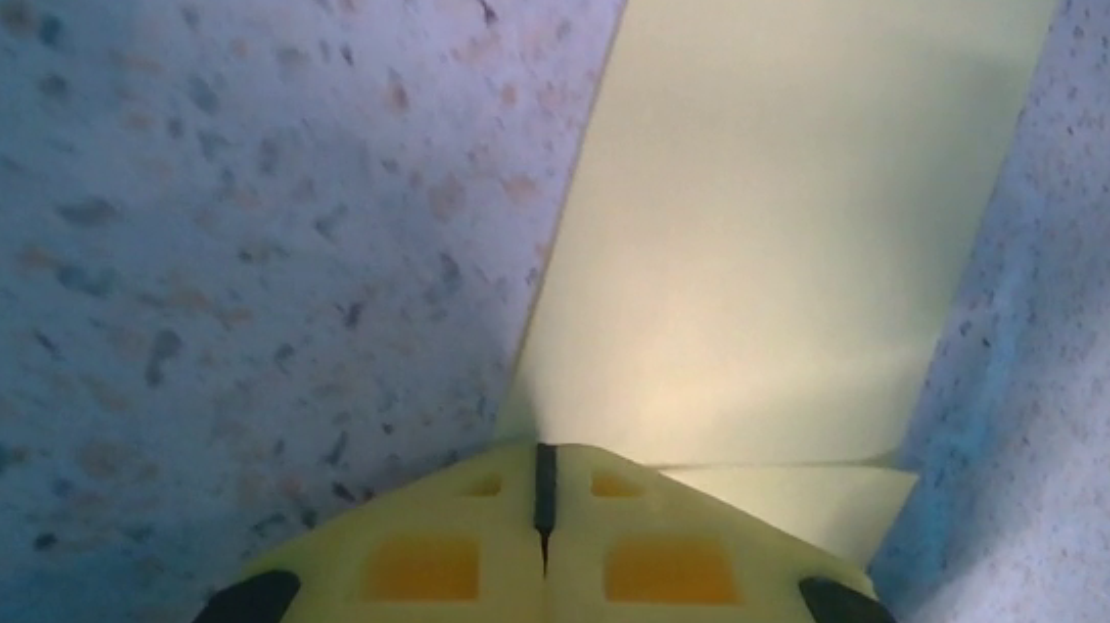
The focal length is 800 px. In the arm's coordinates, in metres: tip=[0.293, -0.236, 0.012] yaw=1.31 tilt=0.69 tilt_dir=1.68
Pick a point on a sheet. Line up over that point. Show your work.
Sheet: pixel (802, 158)
Where the gripper would land: (531, 477)
Offset right in the picture ≈ 0.047 m
Offset up in the picture ≈ 0.033 m
Picture right, in the arm's axes = (cos(yaw), sin(yaw)) = (cos(1.31), sin(1.31)) = (0.258, 0.966)
Picture up, in the arm's axes = (-sin(yaw), cos(yaw)) = (-0.966, 0.258)
Move = offset right × picture right + offset up × picture up = 0.047 × (0.258, 0.966) + 0.033 × (-0.966, 0.258) = (-0.020, 0.054) m
Target = tip + move = (0.293, -0.236) + (-0.020, 0.054) = (0.273, -0.182) m
Length of the move = √((-0.020)² + 0.054²) = 0.058 m
Lined up before moving (within 0.02 m)? 0.058 ≥ 0.02, so no
